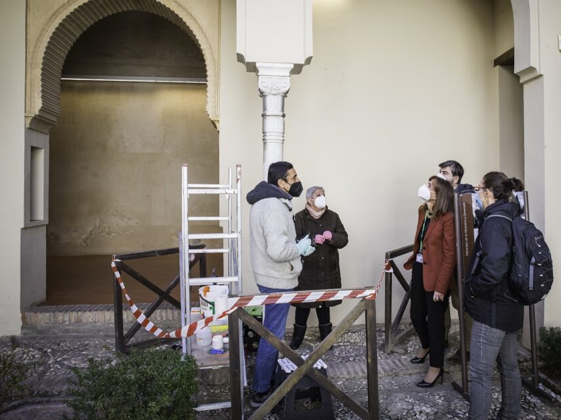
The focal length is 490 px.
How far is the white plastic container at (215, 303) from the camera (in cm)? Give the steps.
Edges: (210, 284), (210, 316)
Real span ≈ 27.1 cm
Span in pixels = 316 − 284 = 32 px
Distance = focal length × real span / span in pixels = 490 × 27.1 / 32 = 415.0 cm
